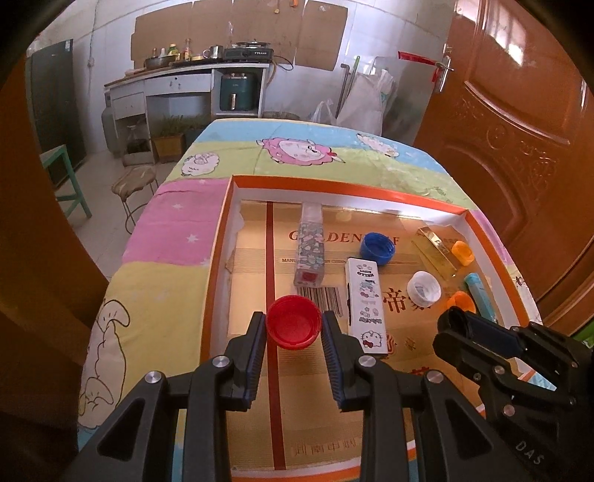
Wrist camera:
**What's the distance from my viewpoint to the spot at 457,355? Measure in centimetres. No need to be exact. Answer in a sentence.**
The estimated depth of the spot at 457,355 from the camera is 10 centimetres.

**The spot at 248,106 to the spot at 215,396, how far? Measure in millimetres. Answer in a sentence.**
The direct distance between the spot at 248,106 and the spot at 215,396 works out to 1652 millimetres.

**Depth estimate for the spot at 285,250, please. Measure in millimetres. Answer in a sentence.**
The estimated depth of the spot at 285,250 from the camera is 187 millimetres.

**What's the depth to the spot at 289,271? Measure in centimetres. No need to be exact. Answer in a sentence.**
The spot at 289,271 has a depth from the camera of 17 centimetres.

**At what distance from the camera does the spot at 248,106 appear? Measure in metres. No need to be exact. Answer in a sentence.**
The spot at 248,106 is at a depth of 1.28 metres.

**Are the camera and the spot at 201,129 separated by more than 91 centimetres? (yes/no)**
Yes

